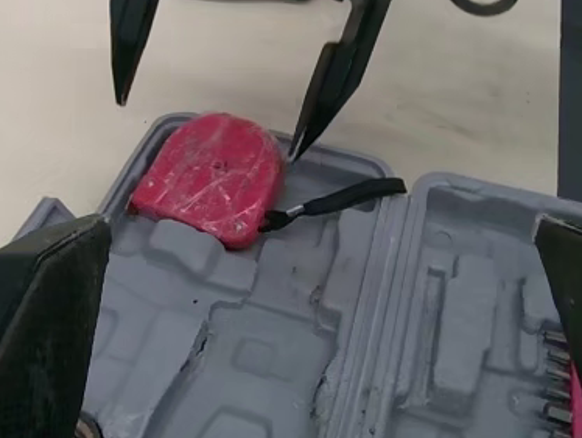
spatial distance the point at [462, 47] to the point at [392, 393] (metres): 0.241
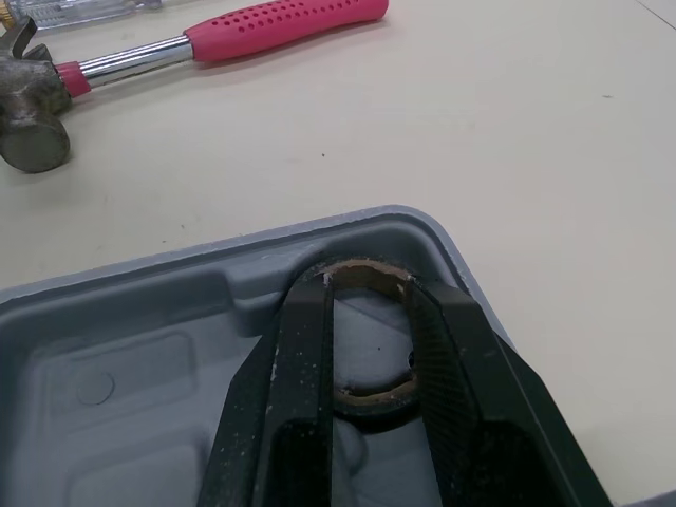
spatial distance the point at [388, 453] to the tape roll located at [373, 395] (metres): 0.012
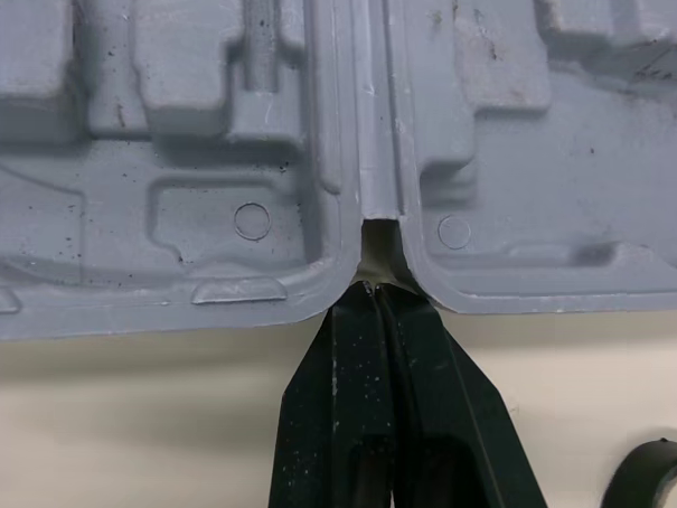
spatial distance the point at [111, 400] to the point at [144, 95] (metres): 0.061
